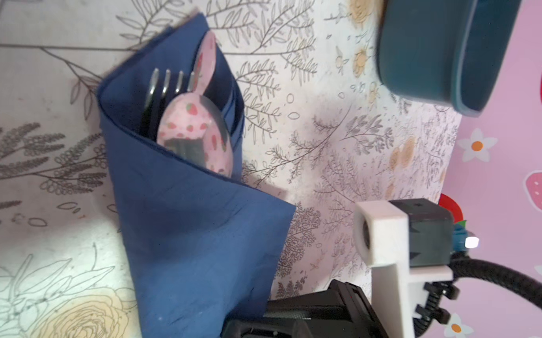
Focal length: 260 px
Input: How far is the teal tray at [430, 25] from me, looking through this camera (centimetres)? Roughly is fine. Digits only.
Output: 19
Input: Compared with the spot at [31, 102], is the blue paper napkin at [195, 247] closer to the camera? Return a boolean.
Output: false
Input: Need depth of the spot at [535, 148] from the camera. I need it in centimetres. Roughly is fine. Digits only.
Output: 48
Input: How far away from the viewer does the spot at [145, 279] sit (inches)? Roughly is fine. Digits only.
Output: 5
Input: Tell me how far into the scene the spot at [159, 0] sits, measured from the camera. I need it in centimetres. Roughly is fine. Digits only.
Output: 11
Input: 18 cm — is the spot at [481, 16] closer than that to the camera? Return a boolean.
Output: false
